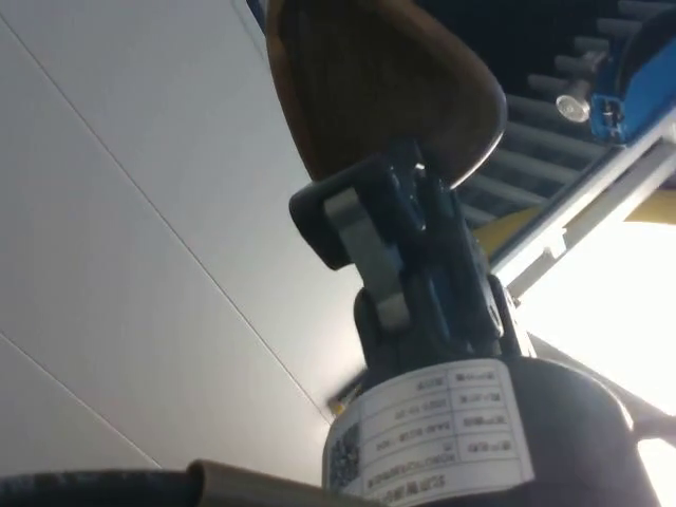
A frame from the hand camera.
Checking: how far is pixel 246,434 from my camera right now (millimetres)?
1926 millimetres
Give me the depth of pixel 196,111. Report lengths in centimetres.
148.5 centimetres
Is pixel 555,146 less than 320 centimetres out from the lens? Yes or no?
Yes
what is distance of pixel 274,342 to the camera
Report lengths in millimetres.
1836 millimetres
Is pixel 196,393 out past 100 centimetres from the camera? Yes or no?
Yes
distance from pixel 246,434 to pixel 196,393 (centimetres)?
24.1 centimetres
